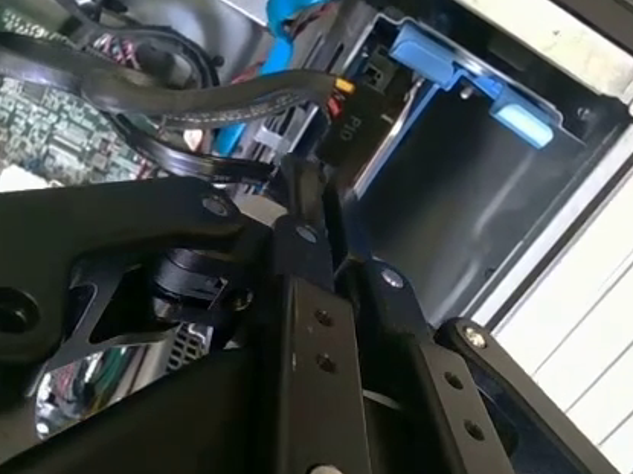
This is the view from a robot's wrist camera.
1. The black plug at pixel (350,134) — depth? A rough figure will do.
6 in
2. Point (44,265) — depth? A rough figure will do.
3 in
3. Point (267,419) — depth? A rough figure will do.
3 in
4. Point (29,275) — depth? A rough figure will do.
3 in
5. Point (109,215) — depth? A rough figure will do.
4 in
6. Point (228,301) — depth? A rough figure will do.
4 in
